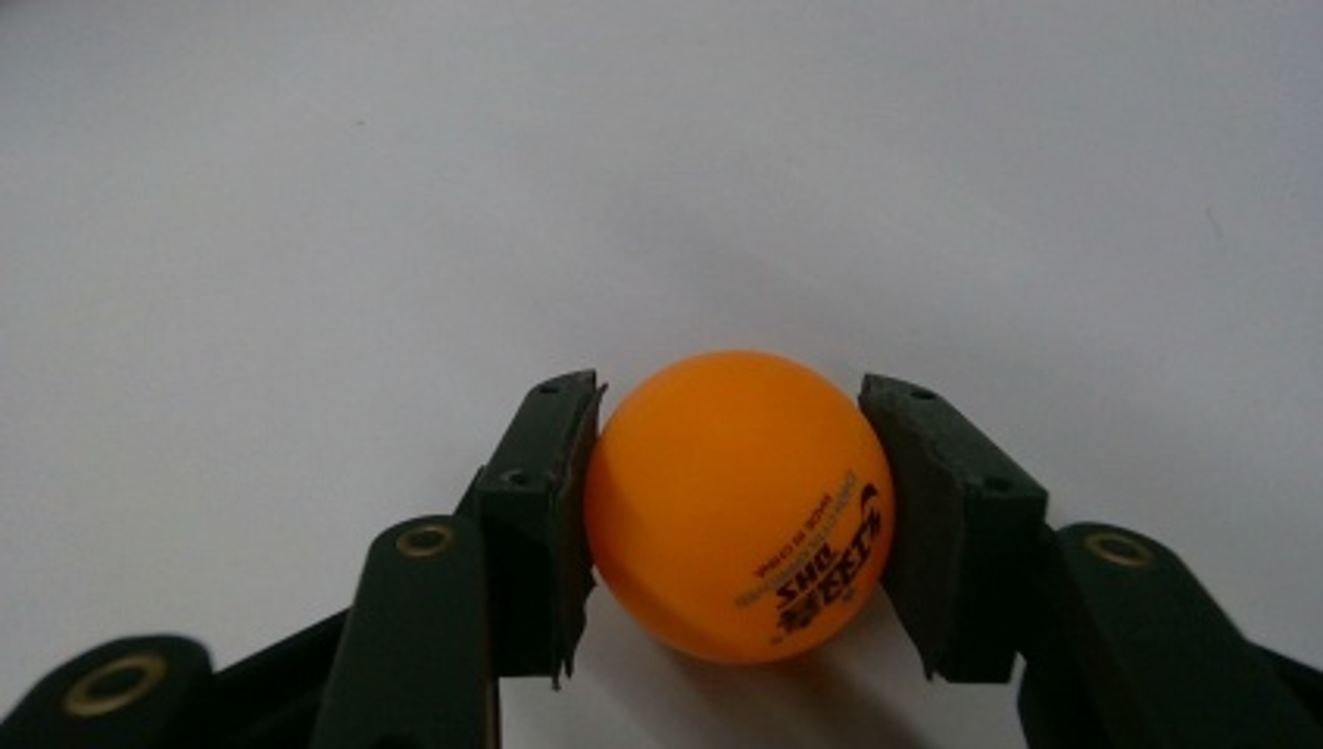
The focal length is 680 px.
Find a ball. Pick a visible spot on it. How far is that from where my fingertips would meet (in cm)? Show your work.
Where the fingertips would meet: at (714, 413), depth ≈ 11.2 cm
Ball: at (737, 491), depth ≈ 6.1 cm
Forward = object depth − fingertip depth = 6.1 − 11.2 = -5.1 cm
Right of the fingertips ≈ -0.2 cm
Down from the fingertips ≈ 0.4 cm
Total distance = √(forward² + right² + down²) = √((-5.1)² + (-0.2)² + 0.4²) = 5.1 cm
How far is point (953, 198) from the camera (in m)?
0.137
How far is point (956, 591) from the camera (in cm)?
6.6
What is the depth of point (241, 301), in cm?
13.9
